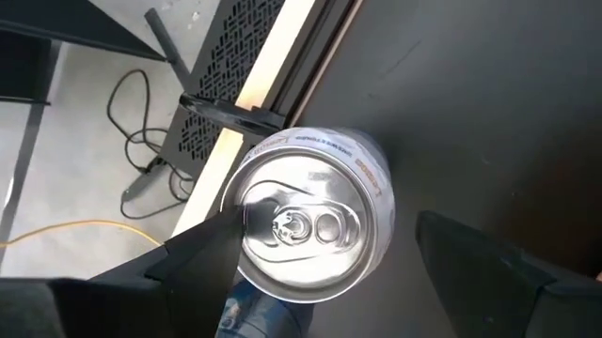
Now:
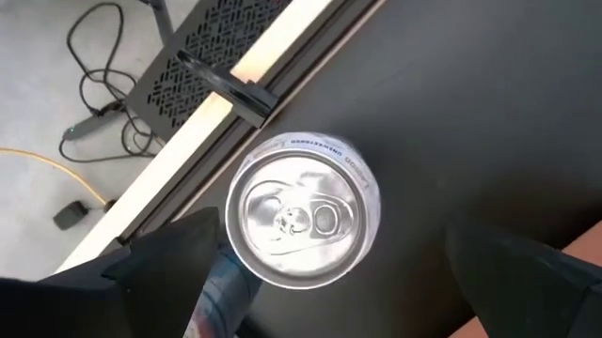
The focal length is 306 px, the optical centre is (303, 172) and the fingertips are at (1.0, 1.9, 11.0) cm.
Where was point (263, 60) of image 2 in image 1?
[264, 82]
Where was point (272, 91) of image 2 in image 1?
[278, 111]
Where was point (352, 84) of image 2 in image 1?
[359, 81]
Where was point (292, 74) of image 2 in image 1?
[294, 87]
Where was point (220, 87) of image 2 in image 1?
[226, 122]
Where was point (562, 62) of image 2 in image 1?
out of view
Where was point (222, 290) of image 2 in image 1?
[265, 333]
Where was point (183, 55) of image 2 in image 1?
[186, 101]
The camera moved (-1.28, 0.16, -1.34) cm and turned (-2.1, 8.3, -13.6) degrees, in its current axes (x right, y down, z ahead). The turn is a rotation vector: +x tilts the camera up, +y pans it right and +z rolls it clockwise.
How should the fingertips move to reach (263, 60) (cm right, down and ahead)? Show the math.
Match in image 1: (264, 82)
Lens distortion: small
Corrected for the turn = (264, 82) rotated by (2.1, -8.3, 13.6) degrees = (242, 55)
Disparity in x = 242 - 263 = -21 px
Pixels from centre = 242 - 303 = -61 px
Depth = (focal length * move right - pixels from centre * move ahead) / disparity = (306 * (-1.28) - (-61) * (-1.34)) / (-21) = (-391.68 - 81.74) / (-21) = -473.42 / (-21) = 22.5 cm
Right of the camera = (x - centre x) * depth / focal length = (263 - 303) * 22.5 / 306 = -2.9 cm
Down from the camera = (y - centre y) * depth / focal length = (60 - 172) * 22.5 / 306 = -8.2 cm
Offset = (right, down, depth) - fingertips = (-2.9, -8.2, 22.5) - (1.0, 1.9, 11.0) = (-3.9, -10.1, 11.5) cm
Between the fingers? no
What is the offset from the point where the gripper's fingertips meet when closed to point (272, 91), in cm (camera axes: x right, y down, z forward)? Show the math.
Match in image 1: (278, 111)
Lens distortion: small
Corrected for the turn = (278, 111) rotated by (2.1, -8.3, 13.6) degrees = (250, 88)
Disparity in x = 250 - 272 = -22 px
Pixels from centre = 250 - 303 = -53 px
Depth = (focal length * move right - pixels from centre * move ahead) / disparity = (306 * (-1.28) - (-53) * (-1.34)) / (-22) = (-391.68 - 71.02) / (-22) = -462.7 / (-22) = 21.0 cm
Right of the camera = (x - centre x) * depth / focal length = (272 - 303) * 21.0 / 306 = -2.1 cm
Down from the camera = (y - centre y) * depth / focal length = (91 - 172) * 21.0 / 306 = -5.6 cm
Offset = (right, down, depth) - fingertips = (-2.1, -5.6, 21.0) - (1.0, 1.9, 11.0) = (-3.1, -7.5, 10.0) cm
Between the fingers? no
